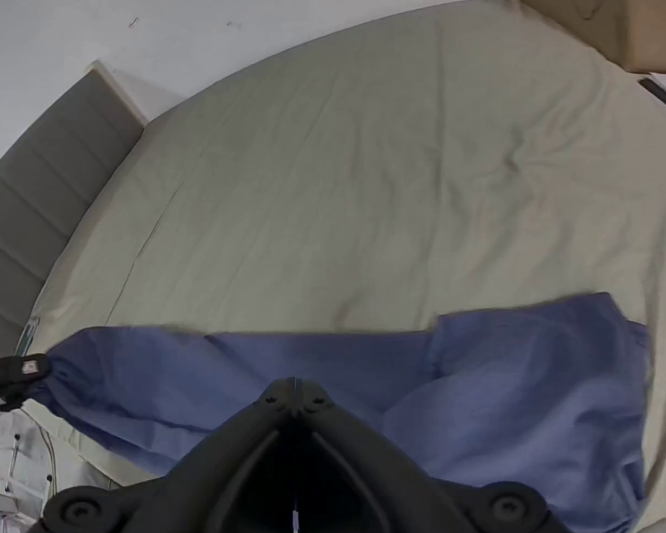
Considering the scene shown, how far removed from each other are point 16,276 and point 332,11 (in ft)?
4.180

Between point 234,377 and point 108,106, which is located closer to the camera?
point 234,377

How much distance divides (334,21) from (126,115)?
0.899 m

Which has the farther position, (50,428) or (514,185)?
(50,428)

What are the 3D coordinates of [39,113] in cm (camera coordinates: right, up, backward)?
(-149.0, 79.0, -97.1)

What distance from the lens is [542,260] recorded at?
25.0cm

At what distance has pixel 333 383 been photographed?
0.811ft

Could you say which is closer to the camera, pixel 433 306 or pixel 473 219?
pixel 433 306

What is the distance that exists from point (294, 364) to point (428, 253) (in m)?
0.164

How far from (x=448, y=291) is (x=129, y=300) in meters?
0.458

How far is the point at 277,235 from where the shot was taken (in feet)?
1.257

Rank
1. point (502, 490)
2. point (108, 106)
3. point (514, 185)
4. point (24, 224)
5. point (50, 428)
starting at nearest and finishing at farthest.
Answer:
point (502, 490) → point (514, 185) → point (50, 428) → point (24, 224) → point (108, 106)

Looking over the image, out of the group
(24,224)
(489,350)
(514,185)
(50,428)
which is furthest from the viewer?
(24,224)

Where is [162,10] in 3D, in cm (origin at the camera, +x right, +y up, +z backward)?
(-56.7, 90.1, -72.3)

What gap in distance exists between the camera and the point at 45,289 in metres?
0.626

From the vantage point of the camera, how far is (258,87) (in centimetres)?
73.6

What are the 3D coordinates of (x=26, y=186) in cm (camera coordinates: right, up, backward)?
(-91.5, 23.4, -60.0)

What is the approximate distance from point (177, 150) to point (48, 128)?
554mm

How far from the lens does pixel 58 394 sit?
10.29 inches

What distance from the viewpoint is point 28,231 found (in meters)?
0.610

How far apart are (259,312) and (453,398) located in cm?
21.3

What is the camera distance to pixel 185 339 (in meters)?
0.329

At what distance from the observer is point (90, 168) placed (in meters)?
0.830
